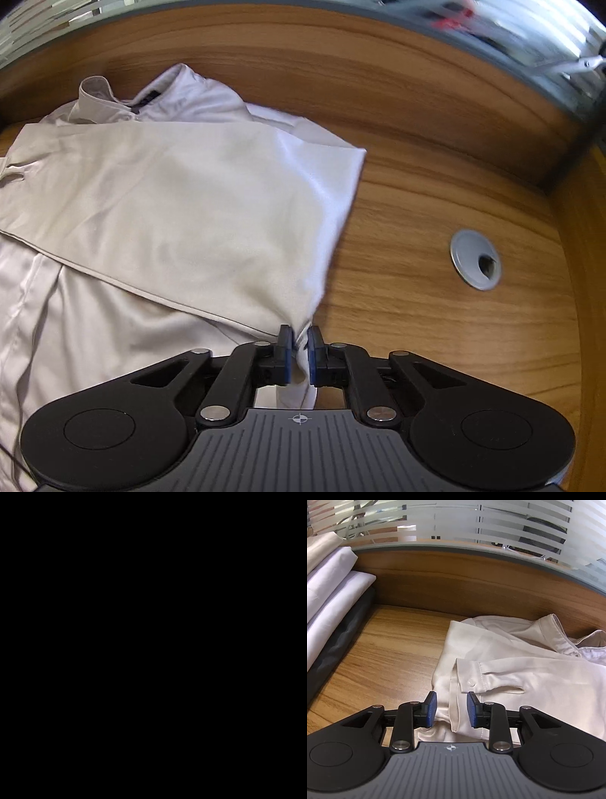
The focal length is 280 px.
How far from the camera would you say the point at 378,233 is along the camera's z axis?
22.5cm

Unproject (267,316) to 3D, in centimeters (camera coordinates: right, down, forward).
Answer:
(-1.7, 3.0, 15.5)

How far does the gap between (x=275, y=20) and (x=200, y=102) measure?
113 mm

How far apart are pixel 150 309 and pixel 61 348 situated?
75 mm

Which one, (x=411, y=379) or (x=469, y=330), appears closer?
(x=411, y=379)

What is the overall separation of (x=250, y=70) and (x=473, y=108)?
0.241m

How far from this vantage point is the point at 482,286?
21.2cm

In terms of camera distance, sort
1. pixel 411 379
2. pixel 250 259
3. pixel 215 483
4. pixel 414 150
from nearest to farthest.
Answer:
pixel 215 483, pixel 411 379, pixel 250 259, pixel 414 150

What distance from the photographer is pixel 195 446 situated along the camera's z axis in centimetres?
4.6

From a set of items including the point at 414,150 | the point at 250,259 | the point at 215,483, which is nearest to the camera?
the point at 215,483

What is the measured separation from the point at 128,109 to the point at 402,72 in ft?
0.967

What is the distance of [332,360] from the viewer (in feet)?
0.308

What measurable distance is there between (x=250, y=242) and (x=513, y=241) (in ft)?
0.868

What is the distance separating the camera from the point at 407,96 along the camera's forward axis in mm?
243

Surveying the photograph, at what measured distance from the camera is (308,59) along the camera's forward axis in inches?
8.95

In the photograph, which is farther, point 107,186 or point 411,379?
point 107,186

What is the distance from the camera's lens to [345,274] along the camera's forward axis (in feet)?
0.680

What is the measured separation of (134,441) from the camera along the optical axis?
0.043 m

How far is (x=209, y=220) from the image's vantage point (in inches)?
7.34

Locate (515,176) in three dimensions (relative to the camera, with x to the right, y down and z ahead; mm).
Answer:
(286, -113, 285)

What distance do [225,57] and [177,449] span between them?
0.315m

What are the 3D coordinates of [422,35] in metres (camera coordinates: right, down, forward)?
(0.113, -0.207, 0.181)

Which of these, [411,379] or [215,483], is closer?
[215,483]
